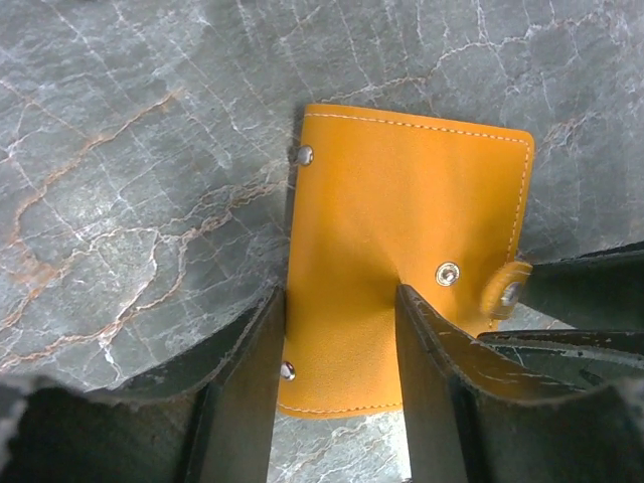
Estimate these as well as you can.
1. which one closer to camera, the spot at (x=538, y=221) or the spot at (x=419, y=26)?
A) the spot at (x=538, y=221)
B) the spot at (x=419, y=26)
B)
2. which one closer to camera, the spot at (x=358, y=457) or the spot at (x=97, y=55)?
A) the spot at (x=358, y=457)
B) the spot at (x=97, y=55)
B)
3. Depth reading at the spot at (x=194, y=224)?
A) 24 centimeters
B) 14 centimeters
B)
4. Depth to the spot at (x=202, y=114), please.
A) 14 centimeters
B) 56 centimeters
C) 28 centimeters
A)
